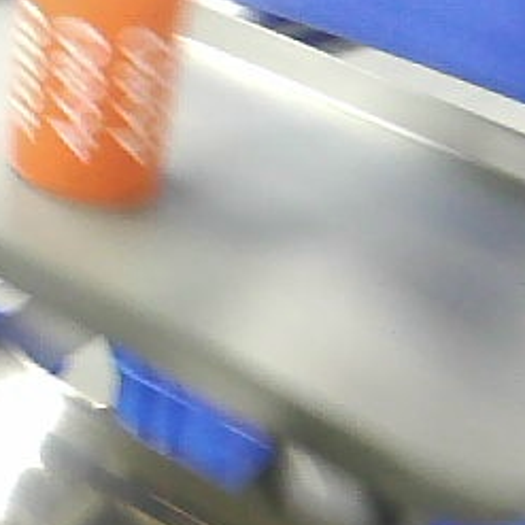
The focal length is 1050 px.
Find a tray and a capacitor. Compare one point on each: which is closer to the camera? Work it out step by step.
Tray: pixel (438, 285), depth ≈ 33.3 cm
Capacitor: pixel (100, 56), depth ≈ 28.7 cm
Depths: 28.7 < 33.3
Answer: capacitor
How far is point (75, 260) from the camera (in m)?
0.285
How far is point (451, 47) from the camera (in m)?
0.545
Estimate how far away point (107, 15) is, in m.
0.281
